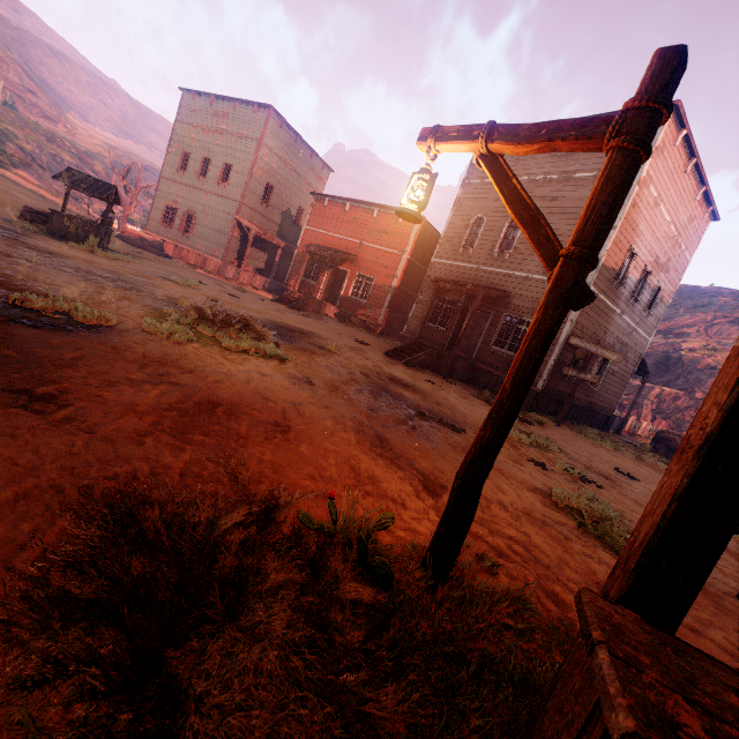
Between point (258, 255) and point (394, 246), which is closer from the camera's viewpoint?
point (394, 246)

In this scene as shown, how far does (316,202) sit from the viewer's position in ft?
77.7

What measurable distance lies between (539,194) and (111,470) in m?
17.3

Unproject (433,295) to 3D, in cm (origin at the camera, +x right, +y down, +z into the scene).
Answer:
(277, -322, 1598)

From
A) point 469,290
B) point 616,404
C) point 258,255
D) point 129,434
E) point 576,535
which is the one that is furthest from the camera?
point 258,255

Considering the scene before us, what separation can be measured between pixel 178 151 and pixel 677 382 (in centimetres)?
4223

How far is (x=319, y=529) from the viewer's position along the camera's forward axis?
2361mm

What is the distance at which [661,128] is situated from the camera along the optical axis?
12203mm

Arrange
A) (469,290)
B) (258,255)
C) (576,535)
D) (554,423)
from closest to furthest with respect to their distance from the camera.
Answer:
1. (576,535)
2. (554,423)
3. (469,290)
4. (258,255)

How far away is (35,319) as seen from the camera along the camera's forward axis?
4410mm

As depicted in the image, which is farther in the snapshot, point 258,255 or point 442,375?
point 258,255

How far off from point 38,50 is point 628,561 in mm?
113505

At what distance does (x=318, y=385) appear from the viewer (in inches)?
256

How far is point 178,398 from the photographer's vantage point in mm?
3805

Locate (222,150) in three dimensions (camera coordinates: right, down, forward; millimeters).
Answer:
(-9880, -14684, 24797)

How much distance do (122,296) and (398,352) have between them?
976 cm

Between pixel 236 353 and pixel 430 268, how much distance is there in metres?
14.6

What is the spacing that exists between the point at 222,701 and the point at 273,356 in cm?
627

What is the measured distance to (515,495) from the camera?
4.75 metres

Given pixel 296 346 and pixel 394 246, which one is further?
pixel 394 246

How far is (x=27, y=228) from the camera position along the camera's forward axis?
37.8 ft

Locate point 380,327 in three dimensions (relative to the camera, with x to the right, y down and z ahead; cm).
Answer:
(63, -242, 2120)

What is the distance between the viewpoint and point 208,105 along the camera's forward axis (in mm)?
25250
